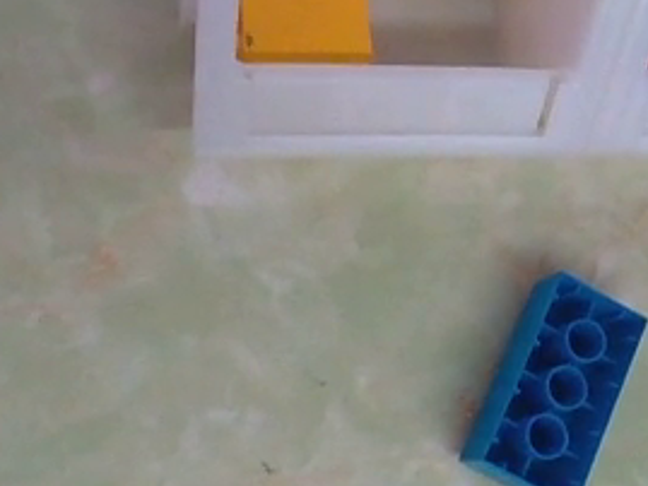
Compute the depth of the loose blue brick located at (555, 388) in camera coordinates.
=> around 29.4 centimeters
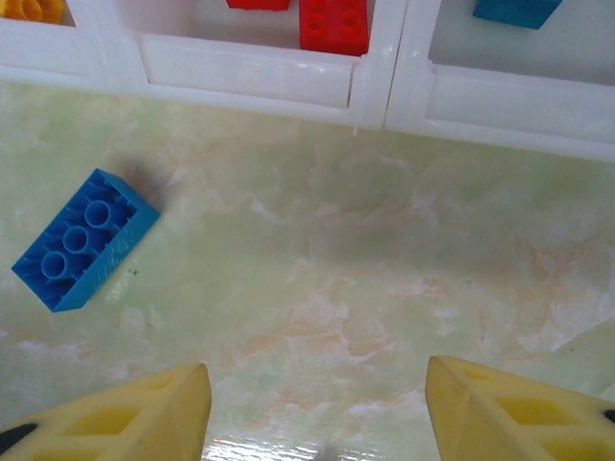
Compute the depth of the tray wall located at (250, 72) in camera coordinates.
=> around 15.5 centimeters
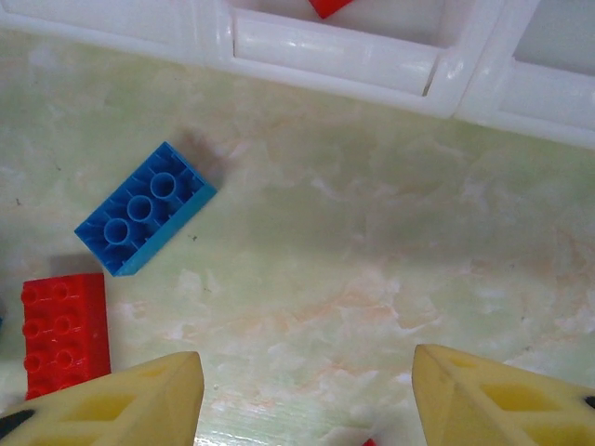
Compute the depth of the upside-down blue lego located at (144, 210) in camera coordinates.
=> around 18.3 centimeters
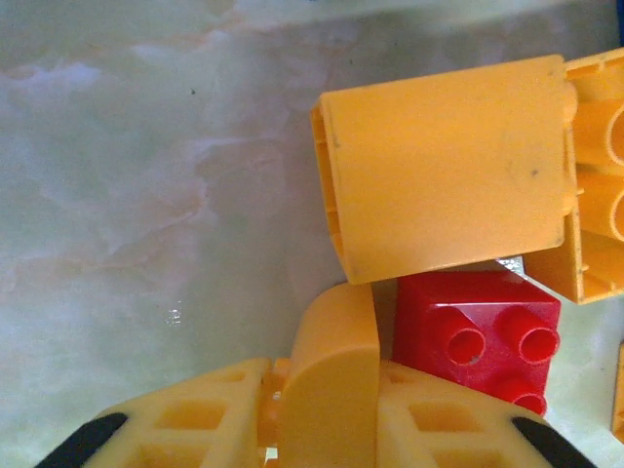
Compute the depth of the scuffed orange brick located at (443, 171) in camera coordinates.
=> around 6.2 centimeters
